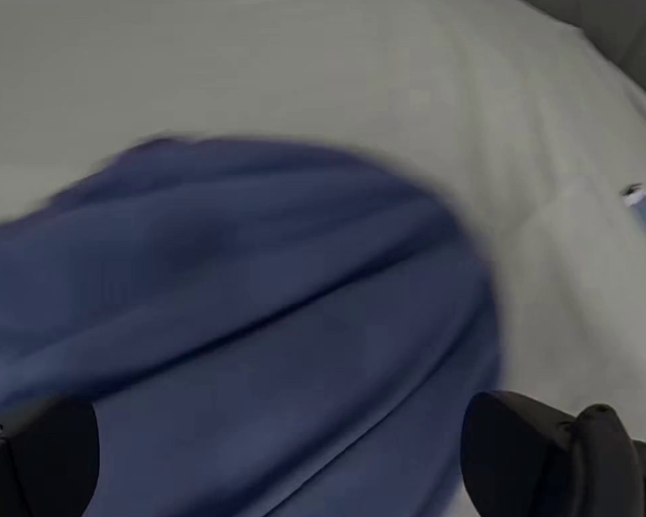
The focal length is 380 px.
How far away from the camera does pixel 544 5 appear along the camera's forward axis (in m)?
0.70

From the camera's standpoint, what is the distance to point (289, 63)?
0.41 m

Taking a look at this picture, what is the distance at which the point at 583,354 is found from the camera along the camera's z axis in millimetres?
273

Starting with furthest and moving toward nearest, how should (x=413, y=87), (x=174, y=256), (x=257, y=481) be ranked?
(x=413, y=87), (x=174, y=256), (x=257, y=481)

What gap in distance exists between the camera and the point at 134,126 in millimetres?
318

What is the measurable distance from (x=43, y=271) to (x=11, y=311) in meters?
0.04

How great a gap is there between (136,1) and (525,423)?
2.299 feet

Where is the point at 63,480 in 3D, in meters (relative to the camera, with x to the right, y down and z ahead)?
(-0.058, 0.054, 0.065)

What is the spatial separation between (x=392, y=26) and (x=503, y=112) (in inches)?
8.70

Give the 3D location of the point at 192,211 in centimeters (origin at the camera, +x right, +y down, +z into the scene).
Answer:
(-9.5, -3.4, 26.4)

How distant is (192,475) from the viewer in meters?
0.19

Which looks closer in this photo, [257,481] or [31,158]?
[257,481]

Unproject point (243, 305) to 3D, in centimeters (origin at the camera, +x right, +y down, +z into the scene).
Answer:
(-5.1, 3.1, 24.1)

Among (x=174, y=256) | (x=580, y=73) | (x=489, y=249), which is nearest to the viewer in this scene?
(x=174, y=256)

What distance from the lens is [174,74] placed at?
1.209 ft

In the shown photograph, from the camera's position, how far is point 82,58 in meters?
0.37

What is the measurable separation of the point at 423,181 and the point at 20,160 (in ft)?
1.27

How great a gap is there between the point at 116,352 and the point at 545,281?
0.34 metres

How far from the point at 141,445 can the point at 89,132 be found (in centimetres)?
28.7

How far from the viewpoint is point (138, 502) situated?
17.4cm

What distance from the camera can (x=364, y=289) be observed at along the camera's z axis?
0.26 meters

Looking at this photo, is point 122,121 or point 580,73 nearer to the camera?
point 122,121

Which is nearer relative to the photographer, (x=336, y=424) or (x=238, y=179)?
(x=336, y=424)
